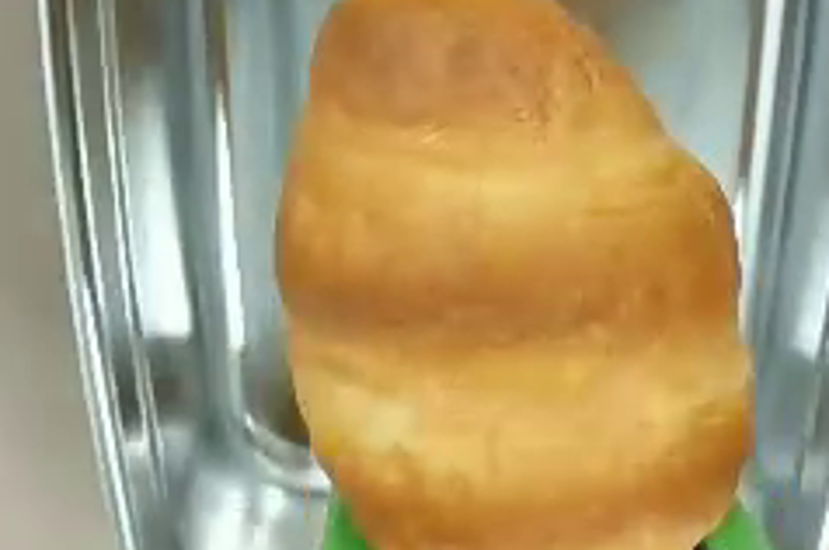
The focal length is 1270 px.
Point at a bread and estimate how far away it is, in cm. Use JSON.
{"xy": [506, 259], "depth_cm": 10.7}
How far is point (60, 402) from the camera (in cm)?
26.5
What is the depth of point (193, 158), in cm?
22.8
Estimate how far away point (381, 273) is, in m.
0.108
